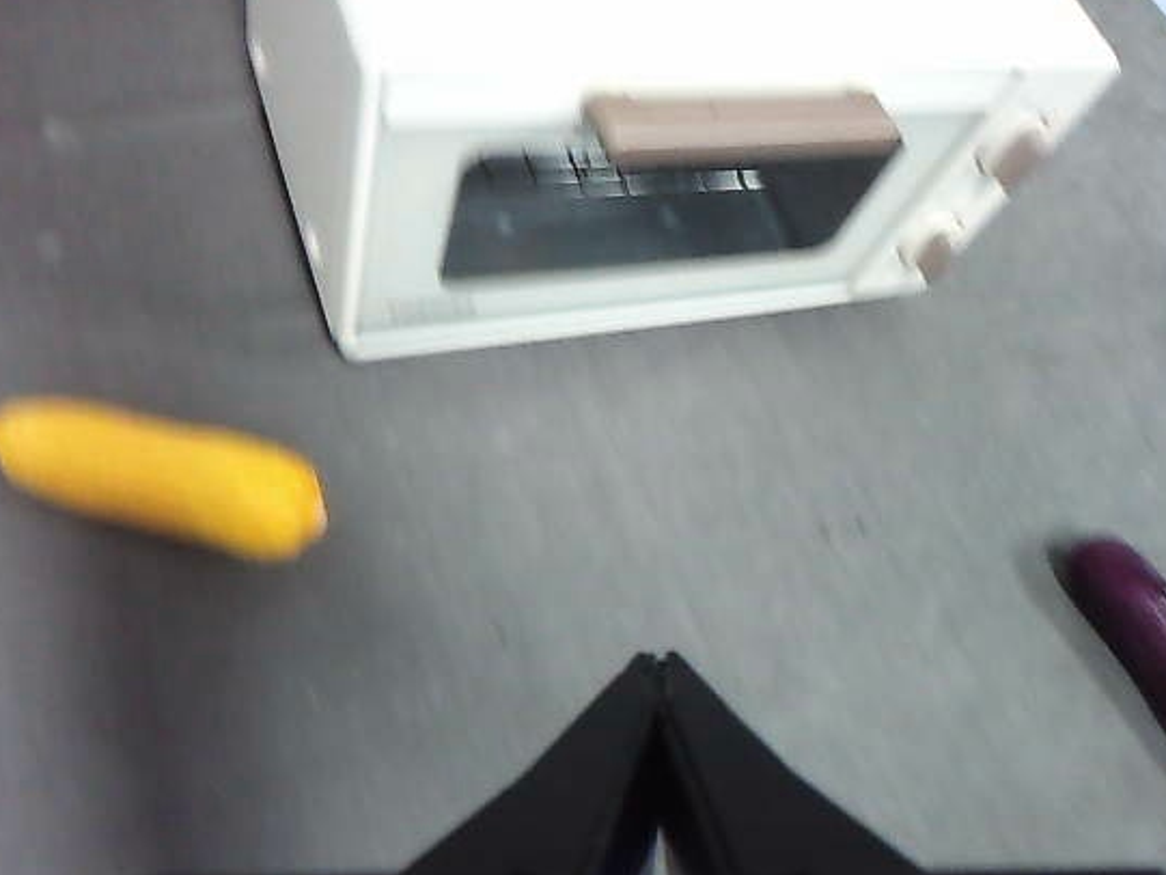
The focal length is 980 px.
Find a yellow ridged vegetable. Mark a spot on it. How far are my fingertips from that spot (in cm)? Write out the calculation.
Where the fingertips would meet: pixel (664, 723), depth ≈ 12.3 cm
Yellow ridged vegetable: pixel (220, 488), depth ≈ 40.6 cm
Forward = object depth − fingertip depth = 40.6 − 12.3 = 28.3 cm
Right of the fingertips ≈ -18.1 cm
Down from the fingertips ≈ -3.0 cm
Straight-line distance = √(forward² + right² + down²) = √(28.3² + (-18.1)² + (-3.0)²) = 33.7 cm
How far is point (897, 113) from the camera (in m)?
0.440
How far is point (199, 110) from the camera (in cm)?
54.2
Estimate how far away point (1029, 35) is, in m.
0.446
